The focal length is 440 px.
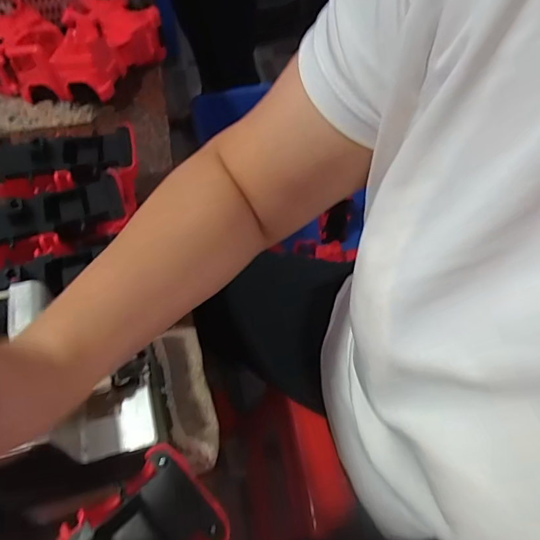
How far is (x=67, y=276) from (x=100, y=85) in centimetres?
36.3

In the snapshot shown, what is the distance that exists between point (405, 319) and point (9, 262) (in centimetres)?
36.2

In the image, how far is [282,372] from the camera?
0.626m

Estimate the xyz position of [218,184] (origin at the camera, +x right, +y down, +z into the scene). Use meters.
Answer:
(-0.035, -0.055, 0.288)

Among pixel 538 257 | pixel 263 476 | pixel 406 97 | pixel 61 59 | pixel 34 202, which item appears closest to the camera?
pixel 538 257

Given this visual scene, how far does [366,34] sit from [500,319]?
143 mm

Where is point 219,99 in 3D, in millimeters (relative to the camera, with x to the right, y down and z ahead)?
(-133, -424, 1118)

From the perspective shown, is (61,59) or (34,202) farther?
(61,59)

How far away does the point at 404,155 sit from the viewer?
0.211m

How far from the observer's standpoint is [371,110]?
227 millimetres

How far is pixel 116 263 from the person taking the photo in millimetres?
224

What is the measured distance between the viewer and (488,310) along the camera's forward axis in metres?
0.191

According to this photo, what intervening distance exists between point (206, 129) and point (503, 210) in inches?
41.09

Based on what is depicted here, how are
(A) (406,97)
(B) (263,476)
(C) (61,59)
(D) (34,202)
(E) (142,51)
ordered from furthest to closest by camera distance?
(B) (263,476) > (E) (142,51) > (C) (61,59) > (D) (34,202) > (A) (406,97)

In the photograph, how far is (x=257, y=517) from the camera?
79.8 cm

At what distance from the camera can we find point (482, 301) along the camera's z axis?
0.192 m

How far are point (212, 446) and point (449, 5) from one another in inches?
13.14

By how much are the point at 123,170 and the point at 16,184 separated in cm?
11.3

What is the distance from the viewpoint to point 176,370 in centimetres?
40.0

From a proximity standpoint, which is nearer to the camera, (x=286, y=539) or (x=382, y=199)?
(x=382, y=199)

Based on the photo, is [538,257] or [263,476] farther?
[263,476]

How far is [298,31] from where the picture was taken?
1.886m

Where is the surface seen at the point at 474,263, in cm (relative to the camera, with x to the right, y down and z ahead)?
(8.6, -0.2, 19.3)
